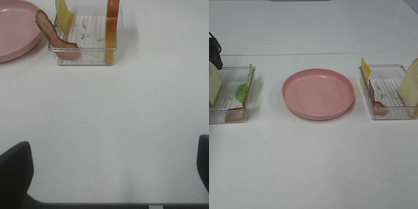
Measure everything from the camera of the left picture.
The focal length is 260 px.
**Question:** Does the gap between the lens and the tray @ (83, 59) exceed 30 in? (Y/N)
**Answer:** N

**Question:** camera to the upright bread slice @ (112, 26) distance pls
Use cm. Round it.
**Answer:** 42 cm

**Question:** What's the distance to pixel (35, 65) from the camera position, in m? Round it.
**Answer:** 0.49 m

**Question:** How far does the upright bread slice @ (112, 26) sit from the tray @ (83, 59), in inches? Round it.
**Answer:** 3 in

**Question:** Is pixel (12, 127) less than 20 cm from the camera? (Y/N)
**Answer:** N

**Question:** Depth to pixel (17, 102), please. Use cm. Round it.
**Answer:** 44 cm

